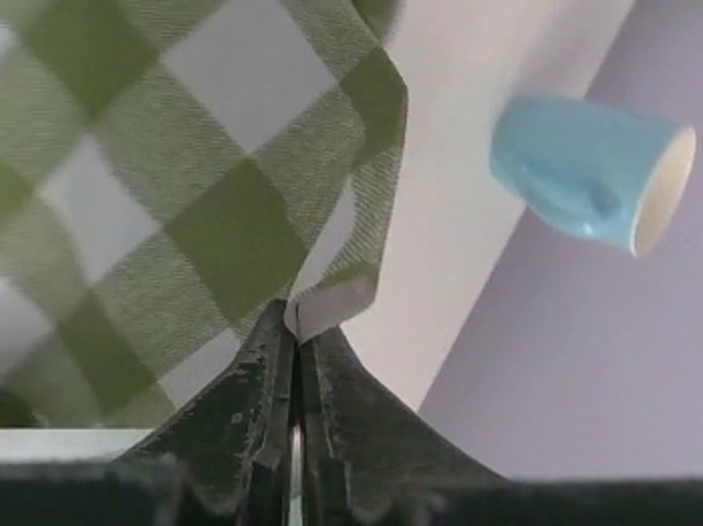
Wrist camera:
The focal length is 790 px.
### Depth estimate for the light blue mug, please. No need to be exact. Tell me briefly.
Close to 45 centimetres.

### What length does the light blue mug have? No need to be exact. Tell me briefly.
I'd say 12 centimetres.

